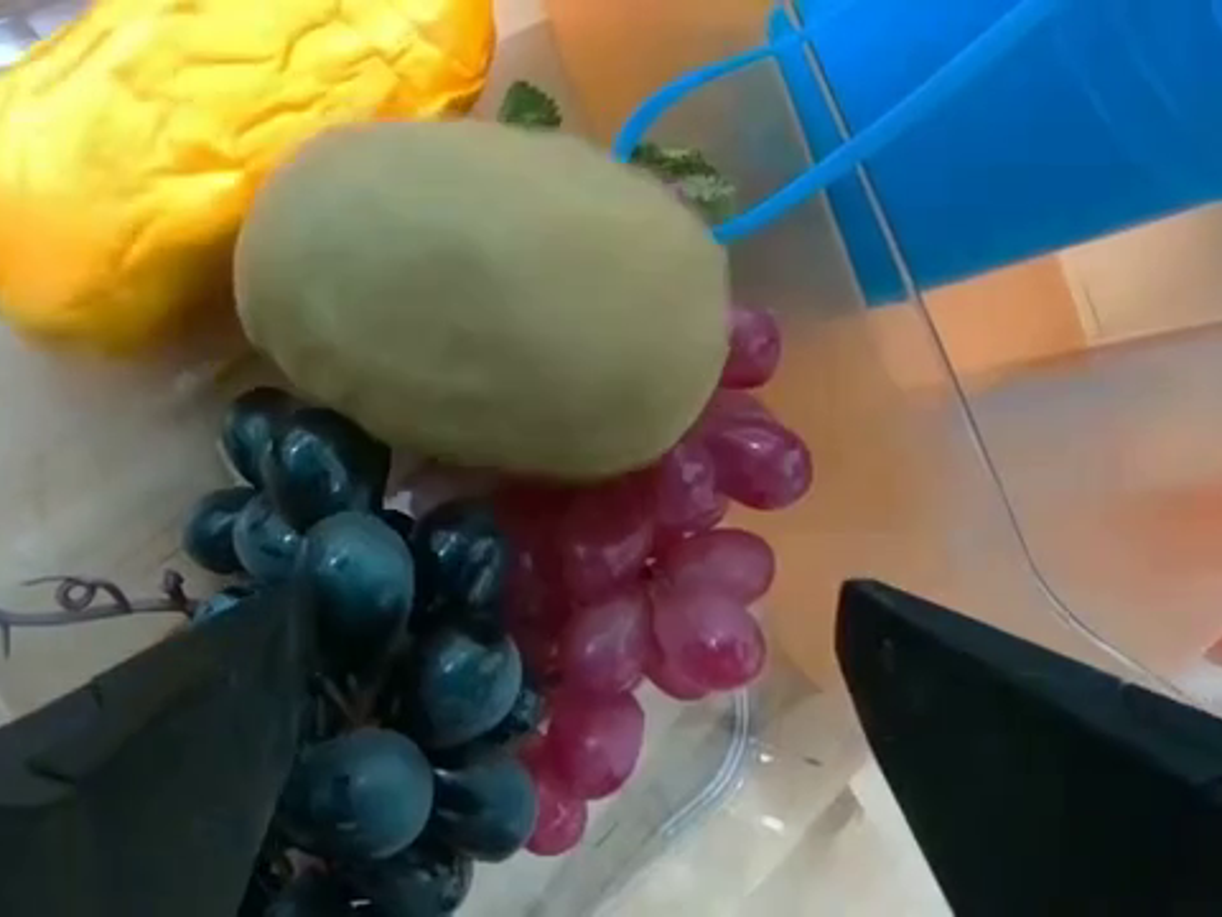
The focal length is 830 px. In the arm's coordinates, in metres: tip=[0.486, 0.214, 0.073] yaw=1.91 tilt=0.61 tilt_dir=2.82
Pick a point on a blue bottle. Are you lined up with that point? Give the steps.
Blue bottle: pixel (1062, 128)
Where the gripper would land if it went straight down: (521, 603)
Gap right in the picture ≈ 0.071 m
Gap up in the picture ≈ 0.072 m
Picture right, in the arm's axes = (cos(yaw), sin(yaw)) = (cos(1.91), sin(1.91)) = (-0.333, 0.943)
Picture up, in the arm's axes = (-sin(yaw), cos(yaw)) = (-0.943, -0.333)
Move = gap right × picture right + gap up × picture up = 0.071 × (-0.333, 0.943) + 0.072 × (-0.943, -0.333) = (-0.092, 0.043) m
Target = tip + move = (0.486, 0.214) + (-0.092, 0.043) = (0.394, 0.257) m
Distance to move = √((-0.092)² + 0.043²) = 0.102 m
Lined up (within 0.02 m)? 0.102 ≥ 0.02, so no
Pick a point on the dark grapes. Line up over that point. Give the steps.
Dark grapes: pixel (362, 666)
Where the gripper would land if it went straight down: (521, 603)
Gap right in the picture ≈ -0.026 m
Gap up in the picture ≈ -0.008 m
Picture right, in the arm's axes = (cos(yaw), sin(yaw)) = (cos(1.91), sin(1.91)) = (-0.333, 0.943)
Picture up, in the arm's axes = (-sin(yaw), cos(yaw)) = (-0.943, -0.333)
Move = gap right × picture right + gap up × picture up = -0.026 × (-0.333, 0.943) + (-0.008) × (-0.943, -0.333) = (0.016, -0.022) m
Target = tip + move = (0.486, 0.214) + (0.016, -0.022) = (0.502, 0.192) m
Distance to move = √(0.016² + (-0.022)²) = 0.027 m
Already lined up (within 0.02 m)? 0.027 ≥ 0.02, so no
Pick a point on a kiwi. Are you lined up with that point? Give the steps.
Kiwi: pixel (479, 291)
Where the gripper would land if it went straight down: (521, 603)
Gap right in the picture ≈ -0.015 m
Gap up in the picture ≈ 0.040 m
Picture right, in the arm's axes = (cos(yaw), sin(yaw)) = (cos(1.91), sin(1.91)) = (-0.333, 0.943)
Picture up, in the arm's axes = (-sin(yaw), cos(yaw)) = (-0.943, -0.333)
Move = gap right × picture right + gap up × picture up = -0.015 × (-0.333, 0.943) + 0.040 × (-0.943, -0.333) = (-0.033, -0.027) m
Target = tip + move = (0.486, 0.214) + (-0.033, -0.027) = (0.453, 0.187) m
Distance to move = √((-0.033)² + (-0.027)²) = 0.043 m
Lined up (within 0.02 m)? 0.043 ≥ 0.02, so no
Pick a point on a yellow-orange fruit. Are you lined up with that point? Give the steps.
Yellow-orange fruit: pixel (194, 141)
Where the gripper would land if it went straight down: (521, 603)
Gap right in the picture ≈ -0.050 m
Gap up in the picture ≈ 0.071 m
Picture right, in the arm's axes = (cos(yaw), sin(yaw)) = (cos(1.91), sin(1.91)) = (-0.333, 0.943)
Picture up, in the arm's axes = (-sin(yaw), cos(yaw)) = (-0.943, -0.333)
Move = gap right × picture right + gap up × picture up = -0.050 × (-0.333, 0.943) + 0.071 × (-0.943, -0.333) = (-0.050, -0.071) m
Target = tip + move = (0.486, 0.214) + (-0.050, -0.071) = (0.436, 0.143) m
Distance to move = √((-0.050)² + (-0.071)²) = 0.087 m
Lined up (within 0.02 m)? 0.087 ≥ 0.02, so no
